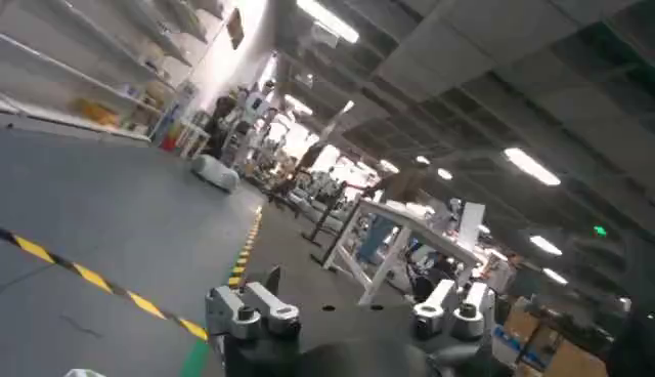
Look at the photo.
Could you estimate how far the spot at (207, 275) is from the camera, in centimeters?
~157.8 cm.

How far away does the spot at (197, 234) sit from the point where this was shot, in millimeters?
~2110 mm.

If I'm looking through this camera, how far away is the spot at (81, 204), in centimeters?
~151.6 cm.

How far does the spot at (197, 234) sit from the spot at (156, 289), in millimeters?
~950 mm.

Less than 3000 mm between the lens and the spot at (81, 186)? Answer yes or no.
Yes.

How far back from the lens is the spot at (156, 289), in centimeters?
~119.1 cm.

